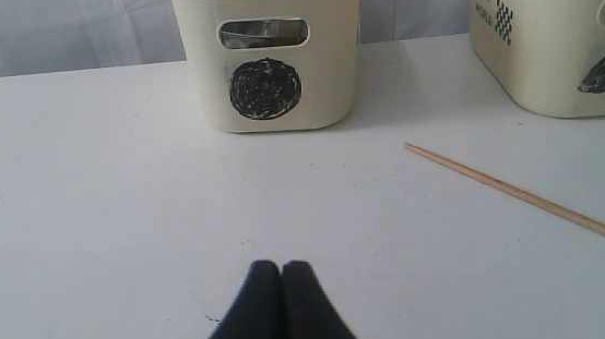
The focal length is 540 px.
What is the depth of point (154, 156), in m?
0.515
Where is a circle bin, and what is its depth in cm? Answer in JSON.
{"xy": [270, 28], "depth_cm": 46.8}
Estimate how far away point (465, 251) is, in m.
0.366
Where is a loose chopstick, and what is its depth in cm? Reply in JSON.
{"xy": [515, 193], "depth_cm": 41.6}
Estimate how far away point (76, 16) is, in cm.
75.4
